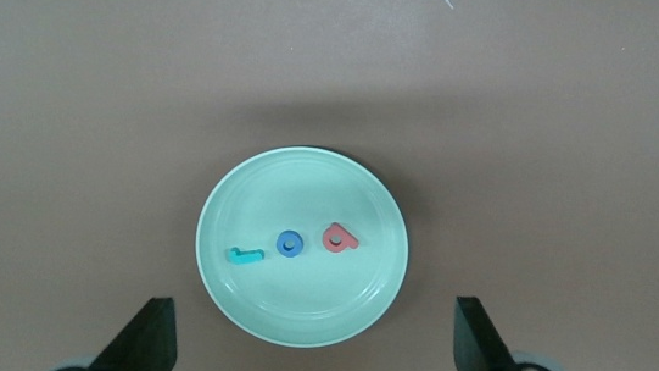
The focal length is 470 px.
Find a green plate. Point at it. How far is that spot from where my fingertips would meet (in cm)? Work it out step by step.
Where the fingertips would meet: pixel (316, 307), depth ≈ 16.4 cm
Green plate: pixel (316, 297), depth ≈ 47.2 cm
Forward = object depth − fingertip depth = 47.2 − 16.4 = 30.8 cm
Right of the fingertips ≈ -2.0 cm
Down from the fingertips ≈ 10.6 cm
Distance = √(forward² + right² + down²) = √(30.8² + (-2.0)² + 10.6²) = 32.6 cm
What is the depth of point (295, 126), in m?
0.450
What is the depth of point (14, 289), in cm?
48.3
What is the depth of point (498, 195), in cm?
45.6
